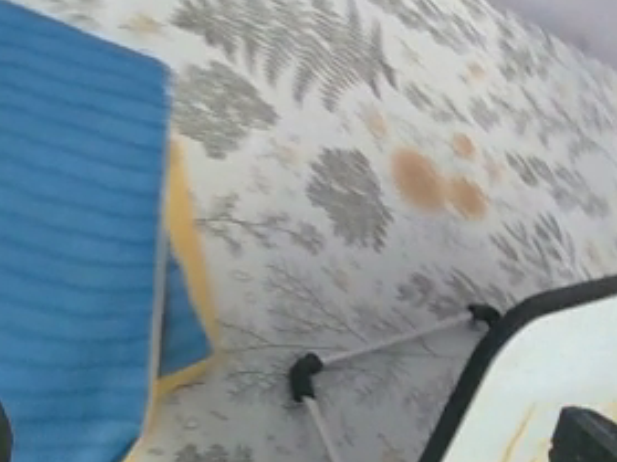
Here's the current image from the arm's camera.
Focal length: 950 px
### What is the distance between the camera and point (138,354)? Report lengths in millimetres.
373

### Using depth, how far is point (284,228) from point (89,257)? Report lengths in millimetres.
129

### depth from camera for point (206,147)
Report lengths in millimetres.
480

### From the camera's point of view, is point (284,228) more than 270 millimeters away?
Yes.

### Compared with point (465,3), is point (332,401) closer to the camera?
Yes.

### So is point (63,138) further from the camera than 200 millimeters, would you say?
Yes.

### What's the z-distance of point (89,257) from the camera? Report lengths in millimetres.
387

